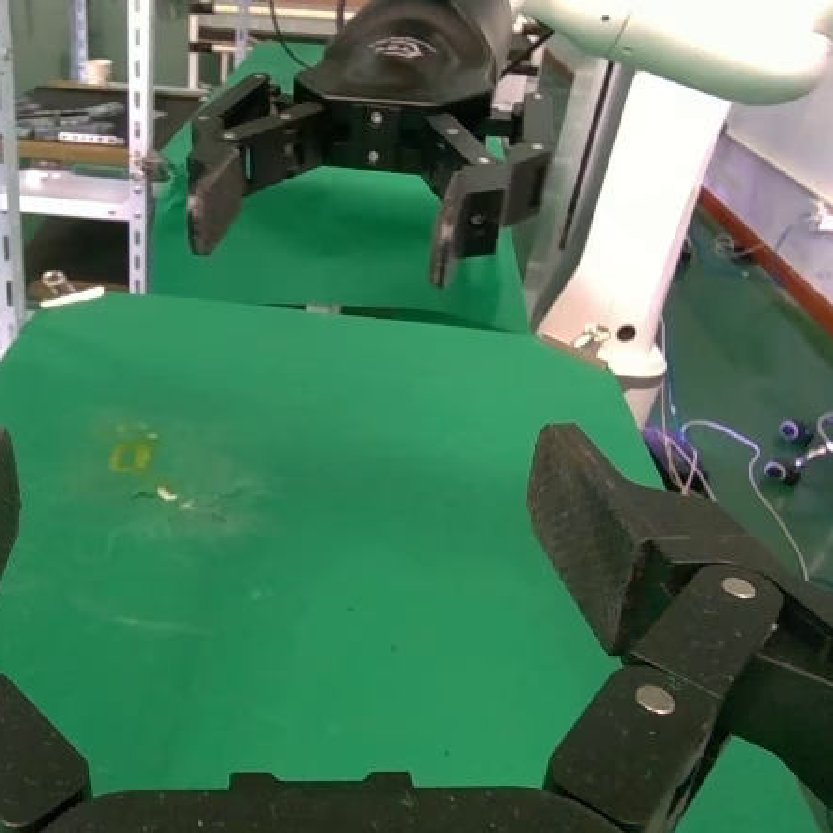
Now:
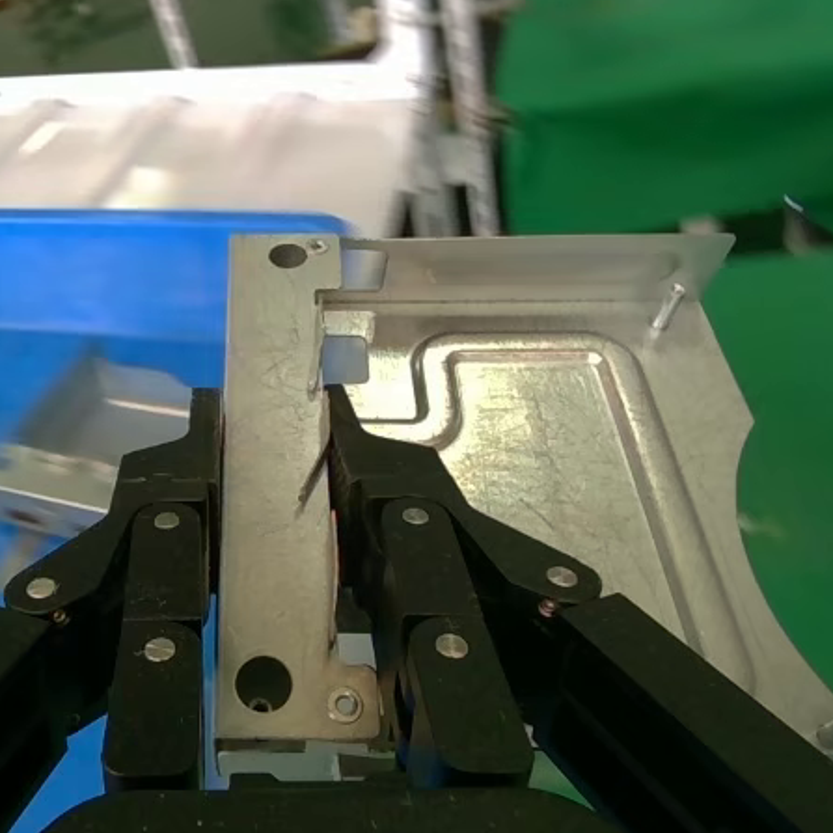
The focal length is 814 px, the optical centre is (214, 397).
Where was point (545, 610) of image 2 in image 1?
on the gripper
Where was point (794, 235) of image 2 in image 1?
hidden
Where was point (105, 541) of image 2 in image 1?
on the gripper
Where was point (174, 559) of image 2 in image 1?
on the gripper
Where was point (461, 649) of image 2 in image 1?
on the gripper
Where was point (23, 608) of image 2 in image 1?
on the gripper
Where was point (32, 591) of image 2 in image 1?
on the gripper
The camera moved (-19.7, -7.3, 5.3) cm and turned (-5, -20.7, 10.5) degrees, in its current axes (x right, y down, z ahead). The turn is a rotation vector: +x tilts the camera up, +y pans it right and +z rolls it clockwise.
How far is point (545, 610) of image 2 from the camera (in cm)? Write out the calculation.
Match in image 1: it moves with the camera, so can't triangulate
Depth ~ 10.5 cm
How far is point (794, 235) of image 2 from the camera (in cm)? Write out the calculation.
Match in image 1: hidden, so can't triangulate
Depth ~ 107.7 cm
